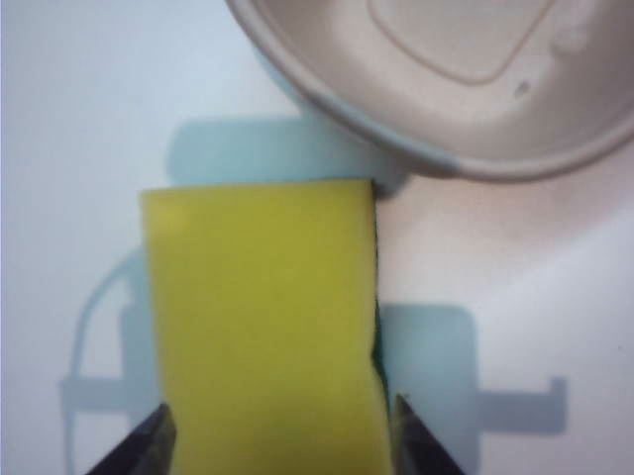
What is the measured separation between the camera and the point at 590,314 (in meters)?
0.145

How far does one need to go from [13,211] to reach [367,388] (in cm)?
15.3

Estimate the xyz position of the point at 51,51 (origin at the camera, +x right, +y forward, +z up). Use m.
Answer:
(-0.103, 0.169, 0.070)

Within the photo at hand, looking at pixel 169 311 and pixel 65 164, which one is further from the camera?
pixel 65 164

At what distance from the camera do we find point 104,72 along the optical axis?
16.6cm

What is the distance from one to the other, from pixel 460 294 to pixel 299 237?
61mm

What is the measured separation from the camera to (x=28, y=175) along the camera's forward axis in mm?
175

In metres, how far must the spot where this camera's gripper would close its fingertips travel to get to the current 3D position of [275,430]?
0.042

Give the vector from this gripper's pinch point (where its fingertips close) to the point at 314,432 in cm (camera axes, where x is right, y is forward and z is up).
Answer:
(0.6, 3.7, -1.9)

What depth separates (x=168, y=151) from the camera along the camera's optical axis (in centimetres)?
16.4

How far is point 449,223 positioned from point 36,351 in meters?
0.169

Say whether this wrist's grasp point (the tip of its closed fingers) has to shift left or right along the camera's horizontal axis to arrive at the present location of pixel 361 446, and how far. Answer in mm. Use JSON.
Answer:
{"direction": "right", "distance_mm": 20}

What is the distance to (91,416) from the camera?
18.1cm

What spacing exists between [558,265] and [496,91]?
0.192 ft

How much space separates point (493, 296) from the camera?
14.9cm

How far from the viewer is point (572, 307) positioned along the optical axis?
0.146 meters

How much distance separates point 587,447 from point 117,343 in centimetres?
17.2

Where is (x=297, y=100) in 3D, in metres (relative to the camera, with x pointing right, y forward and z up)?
(-0.010, 0.154, 0.048)

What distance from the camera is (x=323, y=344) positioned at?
0.422 feet

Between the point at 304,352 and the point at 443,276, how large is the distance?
0.179 feet

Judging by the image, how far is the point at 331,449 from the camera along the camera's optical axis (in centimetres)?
13.1

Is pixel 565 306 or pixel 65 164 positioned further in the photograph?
pixel 65 164

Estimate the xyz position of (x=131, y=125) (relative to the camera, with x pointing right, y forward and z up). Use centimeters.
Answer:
(-7.1, 16.6, 4.2)

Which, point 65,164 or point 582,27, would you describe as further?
point 65,164

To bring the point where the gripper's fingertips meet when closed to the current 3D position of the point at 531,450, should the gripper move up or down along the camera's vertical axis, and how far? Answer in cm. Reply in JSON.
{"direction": "down", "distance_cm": 3.4}
